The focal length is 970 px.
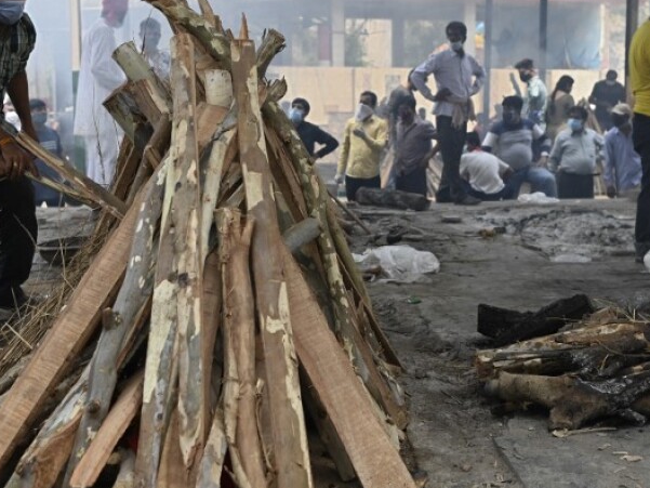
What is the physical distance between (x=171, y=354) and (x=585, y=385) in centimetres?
176

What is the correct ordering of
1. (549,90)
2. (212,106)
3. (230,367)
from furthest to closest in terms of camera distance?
1. (549,90)
2. (212,106)
3. (230,367)

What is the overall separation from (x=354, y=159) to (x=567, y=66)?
22758 mm

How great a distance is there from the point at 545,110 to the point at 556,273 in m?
10.4

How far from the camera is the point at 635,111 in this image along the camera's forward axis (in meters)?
7.23

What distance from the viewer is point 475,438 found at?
12.7 ft

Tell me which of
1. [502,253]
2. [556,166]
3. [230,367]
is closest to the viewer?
[230,367]

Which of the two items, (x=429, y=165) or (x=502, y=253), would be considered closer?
(x=502, y=253)

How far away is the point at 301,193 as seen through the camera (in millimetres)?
4188

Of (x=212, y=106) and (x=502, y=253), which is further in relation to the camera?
(x=502, y=253)

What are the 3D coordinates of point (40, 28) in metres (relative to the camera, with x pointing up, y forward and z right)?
(5.18, 23.92, -6.78)

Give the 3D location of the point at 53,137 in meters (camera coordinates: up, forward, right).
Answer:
(1.47, 13.73, -3.70)

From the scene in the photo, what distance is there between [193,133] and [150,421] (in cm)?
112

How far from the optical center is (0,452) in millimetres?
3209

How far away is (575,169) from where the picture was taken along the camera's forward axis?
12948 millimetres

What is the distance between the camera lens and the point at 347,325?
395 centimetres

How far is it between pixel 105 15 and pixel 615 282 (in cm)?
569

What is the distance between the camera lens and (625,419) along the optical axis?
389cm

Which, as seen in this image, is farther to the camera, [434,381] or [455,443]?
[434,381]

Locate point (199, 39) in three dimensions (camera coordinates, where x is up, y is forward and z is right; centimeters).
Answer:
(82, 391, -50)

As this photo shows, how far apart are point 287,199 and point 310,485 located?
1456mm

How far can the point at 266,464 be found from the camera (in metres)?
3.06

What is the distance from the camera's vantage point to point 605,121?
59.0 feet
